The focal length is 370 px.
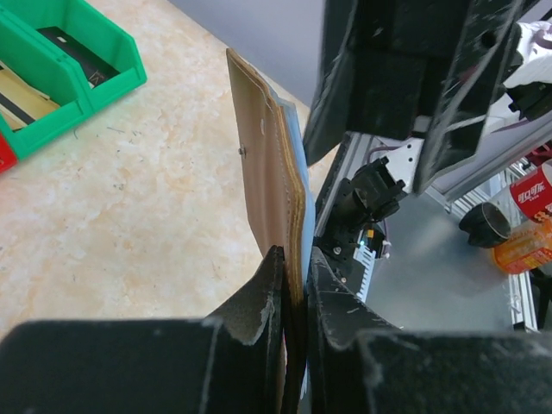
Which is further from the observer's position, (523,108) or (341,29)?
(523,108)

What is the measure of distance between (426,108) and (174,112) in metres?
0.505

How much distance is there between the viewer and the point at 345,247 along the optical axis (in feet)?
2.125

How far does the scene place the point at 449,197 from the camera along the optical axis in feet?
3.002

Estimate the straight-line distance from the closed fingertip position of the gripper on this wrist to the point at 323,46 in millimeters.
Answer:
114

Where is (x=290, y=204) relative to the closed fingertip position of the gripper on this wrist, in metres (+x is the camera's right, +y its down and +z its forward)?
(-0.003, -0.020, -0.027)

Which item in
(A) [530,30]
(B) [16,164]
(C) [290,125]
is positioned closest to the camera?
(C) [290,125]

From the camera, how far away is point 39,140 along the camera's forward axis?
46.5cm

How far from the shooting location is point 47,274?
0.423 m

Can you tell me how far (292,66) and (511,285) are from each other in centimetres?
74.4

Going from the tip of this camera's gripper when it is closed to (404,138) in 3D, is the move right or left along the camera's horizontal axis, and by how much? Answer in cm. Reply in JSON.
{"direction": "right", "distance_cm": 7.0}

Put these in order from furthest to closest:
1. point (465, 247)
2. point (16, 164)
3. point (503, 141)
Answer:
point (465, 247), point (503, 141), point (16, 164)

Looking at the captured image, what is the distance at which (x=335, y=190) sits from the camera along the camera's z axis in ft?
2.372

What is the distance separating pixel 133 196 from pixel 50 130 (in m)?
0.126

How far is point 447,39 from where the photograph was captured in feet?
0.634

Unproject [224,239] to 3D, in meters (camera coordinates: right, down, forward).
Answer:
(-0.075, 0.048, 0.556)

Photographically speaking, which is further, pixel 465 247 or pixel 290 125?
pixel 465 247

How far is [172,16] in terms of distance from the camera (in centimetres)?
77.5

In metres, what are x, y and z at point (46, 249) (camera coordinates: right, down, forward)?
(-0.261, 0.048, 0.434)

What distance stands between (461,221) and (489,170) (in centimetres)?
13.4

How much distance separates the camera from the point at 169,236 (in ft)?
1.693

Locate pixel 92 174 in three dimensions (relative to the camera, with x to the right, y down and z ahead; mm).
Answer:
(-245, -43, 510)

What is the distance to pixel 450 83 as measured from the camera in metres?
0.165

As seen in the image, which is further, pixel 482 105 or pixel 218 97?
pixel 218 97

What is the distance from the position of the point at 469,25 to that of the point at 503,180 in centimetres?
99.2

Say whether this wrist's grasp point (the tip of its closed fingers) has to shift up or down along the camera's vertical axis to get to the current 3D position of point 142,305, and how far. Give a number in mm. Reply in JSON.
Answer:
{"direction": "down", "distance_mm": 99}

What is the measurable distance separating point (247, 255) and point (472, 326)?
0.490m
